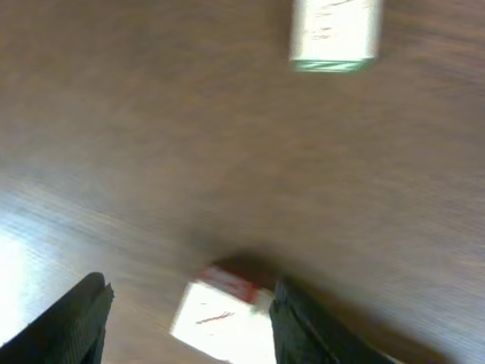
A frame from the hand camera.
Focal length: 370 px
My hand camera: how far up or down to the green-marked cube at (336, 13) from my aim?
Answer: up by 6.1 centimeters
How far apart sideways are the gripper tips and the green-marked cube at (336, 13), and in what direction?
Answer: right by 6.5 centimeters
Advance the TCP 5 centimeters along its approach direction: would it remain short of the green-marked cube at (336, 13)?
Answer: yes
